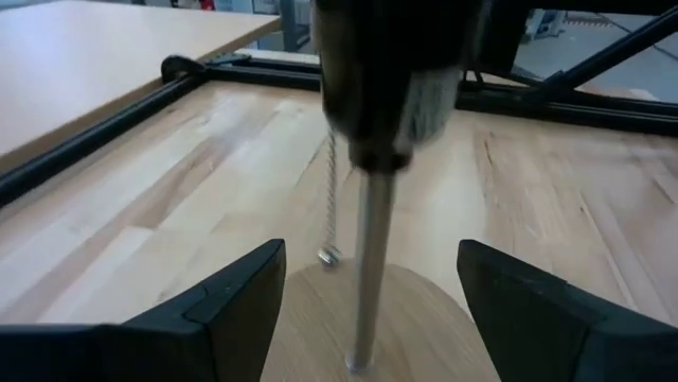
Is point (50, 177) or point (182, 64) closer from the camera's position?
point (50, 177)

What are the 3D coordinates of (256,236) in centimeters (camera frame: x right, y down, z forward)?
(-7.2, 3.6, 29.3)

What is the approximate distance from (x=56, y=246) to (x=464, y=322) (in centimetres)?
32.5

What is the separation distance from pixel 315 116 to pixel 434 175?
197mm

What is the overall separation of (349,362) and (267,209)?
0.530 ft

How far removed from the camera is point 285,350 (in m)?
0.214

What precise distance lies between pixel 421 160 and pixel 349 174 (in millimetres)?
87

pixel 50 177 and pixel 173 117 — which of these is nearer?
pixel 50 177

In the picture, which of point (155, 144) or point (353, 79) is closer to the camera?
point (353, 79)

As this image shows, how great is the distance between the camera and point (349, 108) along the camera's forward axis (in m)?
0.085

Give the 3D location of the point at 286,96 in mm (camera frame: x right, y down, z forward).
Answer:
(-86, -152, 532)

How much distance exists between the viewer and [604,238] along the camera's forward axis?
294 millimetres

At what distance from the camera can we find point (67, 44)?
70.6 cm

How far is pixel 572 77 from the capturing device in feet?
1.443

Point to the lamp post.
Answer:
[369,264]

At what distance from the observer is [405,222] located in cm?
30.9

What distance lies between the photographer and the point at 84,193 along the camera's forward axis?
0.336 m

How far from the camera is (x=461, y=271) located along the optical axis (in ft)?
0.342
